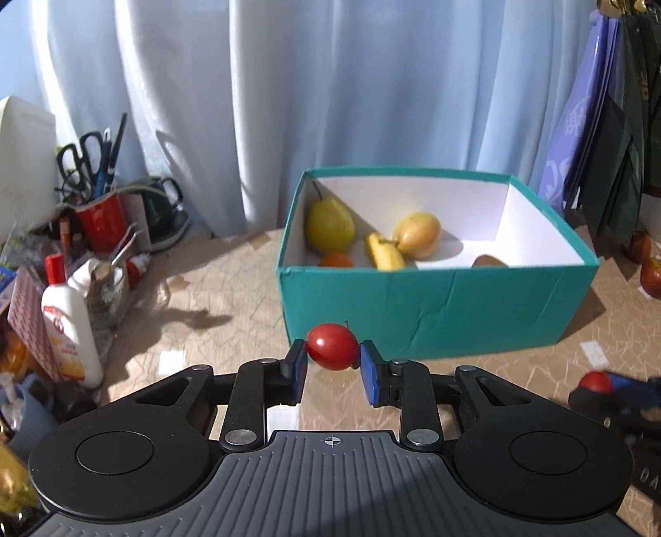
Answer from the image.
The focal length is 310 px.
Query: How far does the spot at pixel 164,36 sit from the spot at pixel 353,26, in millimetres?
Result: 281 mm
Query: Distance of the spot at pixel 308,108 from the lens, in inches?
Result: 17.6 in
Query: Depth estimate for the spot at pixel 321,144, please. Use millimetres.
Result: 480 mm
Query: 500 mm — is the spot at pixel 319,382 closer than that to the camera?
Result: yep
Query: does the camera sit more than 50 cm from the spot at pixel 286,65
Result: nope
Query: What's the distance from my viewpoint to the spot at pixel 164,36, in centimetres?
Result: 29.4 cm
